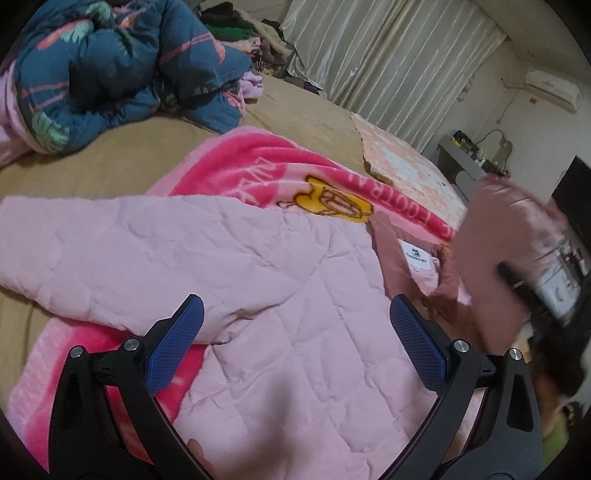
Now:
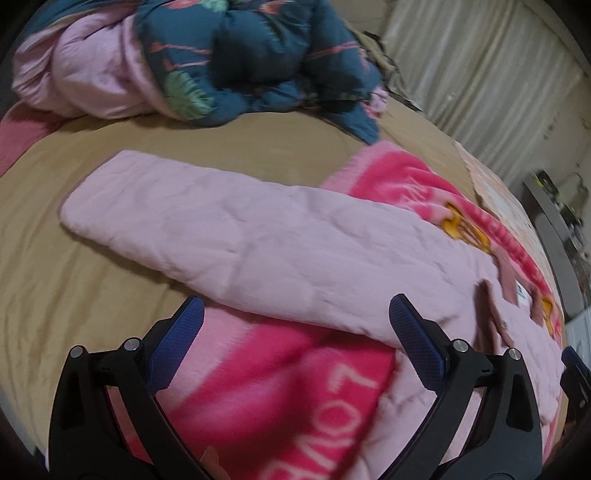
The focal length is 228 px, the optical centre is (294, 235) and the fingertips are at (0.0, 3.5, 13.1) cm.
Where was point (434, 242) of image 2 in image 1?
[250, 223]
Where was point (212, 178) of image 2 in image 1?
[55, 209]
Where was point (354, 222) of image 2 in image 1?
[146, 222]
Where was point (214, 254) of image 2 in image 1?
[42, 275]
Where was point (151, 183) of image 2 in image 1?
[18, 223]
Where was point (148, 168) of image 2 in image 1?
[18, 210]
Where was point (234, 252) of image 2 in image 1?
[53, 270]
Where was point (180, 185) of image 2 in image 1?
[35, 221]
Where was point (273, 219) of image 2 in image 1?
[81, 236]
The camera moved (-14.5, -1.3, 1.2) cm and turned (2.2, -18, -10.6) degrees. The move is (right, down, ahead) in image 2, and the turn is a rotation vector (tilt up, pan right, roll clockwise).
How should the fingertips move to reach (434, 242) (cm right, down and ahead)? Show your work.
Match in image 1: (250, 223)
Lens distortion: too large to triangulate
Depth by eye ≈ 25.2 cm
Right of the camera ≈ 17.8 cm
Down from the camera ≈ 0.8 cm
From the fingertips = (right, down, depth) - fingertips = (17.8, 0.8, 25.2) - (0.0, 3.5, 13.1) = (17.8, -2.7, 12.1) cm
Would the fingertips close on that exact spot? no
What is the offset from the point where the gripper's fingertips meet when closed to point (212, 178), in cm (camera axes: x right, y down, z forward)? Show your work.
Match in image 1: (55, 209)
Lens distortion: too large to triangulate
Depth by eye ≈ 24.7 cm
Right of the camera ≈ -9.6 cm
Down from the camera ≈ -6.6 cm
From the fingertips = (right, down, depth) - fingertips = (-9.6, -6.6, 24.7) - (0.0, 3.5, 13.1) = (-9.6, -10.1, 11.6) cm
Would the fingertips close on that exact spot? no
